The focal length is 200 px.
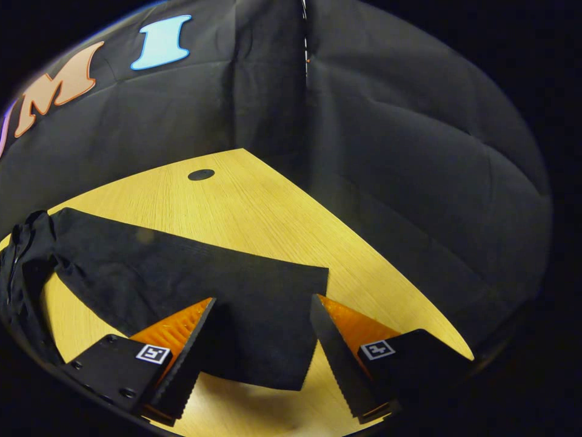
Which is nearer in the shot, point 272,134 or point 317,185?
point 272,134

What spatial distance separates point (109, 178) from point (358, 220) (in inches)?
32.61

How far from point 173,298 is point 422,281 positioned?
0.718 meters

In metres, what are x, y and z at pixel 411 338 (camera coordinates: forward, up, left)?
(0.067, -0.063, -0.064)

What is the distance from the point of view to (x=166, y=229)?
0.711ft

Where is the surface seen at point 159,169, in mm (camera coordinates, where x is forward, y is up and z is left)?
(407, 149, 318)

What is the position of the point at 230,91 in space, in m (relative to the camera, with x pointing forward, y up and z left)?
(0.441, 0.415, 0.146)

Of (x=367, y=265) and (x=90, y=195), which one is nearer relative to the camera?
(x=367, y=265)

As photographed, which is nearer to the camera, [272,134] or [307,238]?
[307,238]

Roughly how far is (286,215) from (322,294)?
0.420ft

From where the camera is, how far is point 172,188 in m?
0.316

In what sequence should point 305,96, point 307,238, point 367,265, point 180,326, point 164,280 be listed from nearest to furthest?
point 180,326, point 164,280, point 367,265, point 307,238, point 305,96

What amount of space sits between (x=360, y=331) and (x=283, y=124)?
0.679 m

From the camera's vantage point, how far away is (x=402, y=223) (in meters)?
0.579

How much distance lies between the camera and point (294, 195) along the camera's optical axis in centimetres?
30.1

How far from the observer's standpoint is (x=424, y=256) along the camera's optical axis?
536mm

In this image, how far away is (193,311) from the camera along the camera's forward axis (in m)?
0.105

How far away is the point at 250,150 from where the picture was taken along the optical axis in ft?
1.939

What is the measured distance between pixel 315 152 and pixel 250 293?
0.696 m

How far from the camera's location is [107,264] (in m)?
0.146

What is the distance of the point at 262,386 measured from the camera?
0.087 m

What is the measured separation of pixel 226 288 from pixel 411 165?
581 mm

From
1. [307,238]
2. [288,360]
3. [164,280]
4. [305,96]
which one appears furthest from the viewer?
[305,96]
